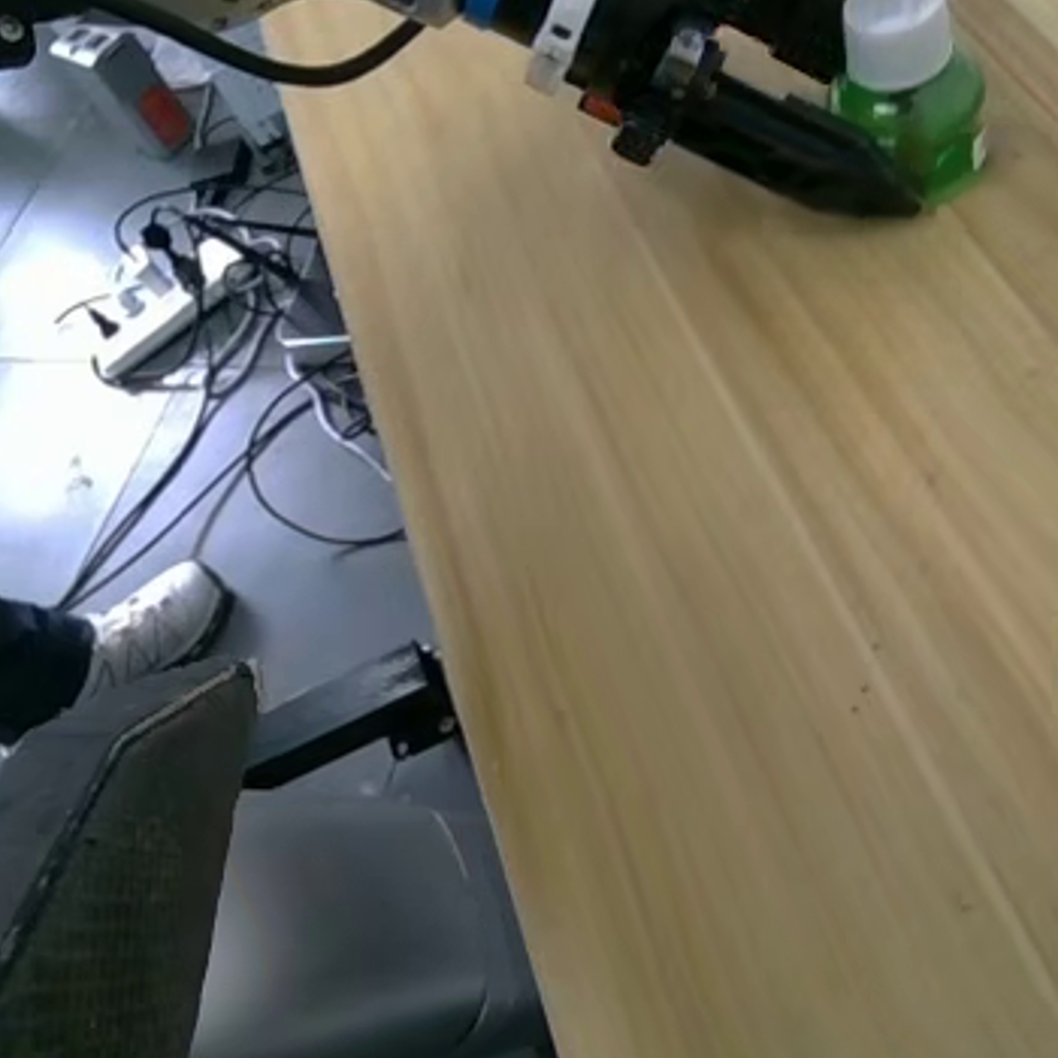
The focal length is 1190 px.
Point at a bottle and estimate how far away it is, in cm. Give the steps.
Location: (908, 86)
Edges: (832, 91), (954, 38)
Size in pixels = √((954 - 832)² + (91 - 38)²) = 133 px
True size ≈ 3.5 cm
Depth = focal length · true size / size in pixels = 1190 · 3.5 / 133 = 31.3 cm
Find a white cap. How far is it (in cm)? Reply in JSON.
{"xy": [893, 10], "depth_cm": 30.9}
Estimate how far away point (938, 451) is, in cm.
29.5
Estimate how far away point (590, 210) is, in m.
0.381
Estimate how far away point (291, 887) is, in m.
0.368
